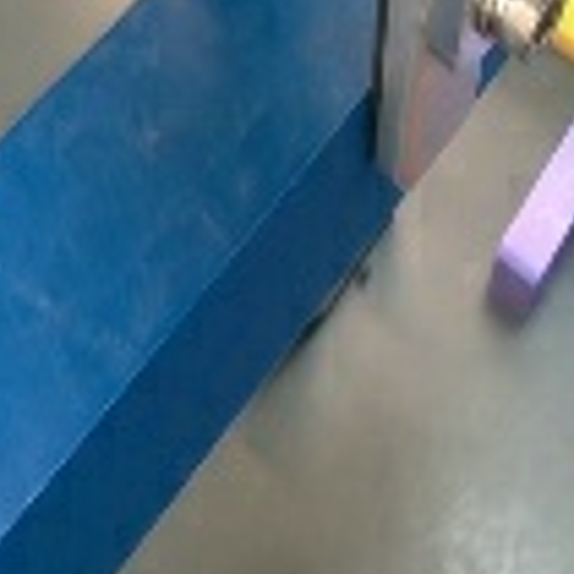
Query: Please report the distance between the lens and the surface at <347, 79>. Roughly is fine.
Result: Relative to the camera, the surface at <347, 79> sits at a depth of 5 inches.
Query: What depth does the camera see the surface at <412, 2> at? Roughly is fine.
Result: The scene depth at the surface at <412, 2> is 4 inches.
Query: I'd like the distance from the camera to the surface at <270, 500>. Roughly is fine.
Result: The camera sees the surface at <270, 500> at a depth of 14 inches.
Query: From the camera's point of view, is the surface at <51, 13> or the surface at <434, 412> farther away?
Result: Of the surface at <434, 412> and the surface at <51, 13>, the more distant from the viewpoint is the surface at <51, 13>.
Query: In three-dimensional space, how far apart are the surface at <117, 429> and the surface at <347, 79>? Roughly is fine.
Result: The surface at <117, 429> and the surface at <347, 79> sit about 2 inches from each other.
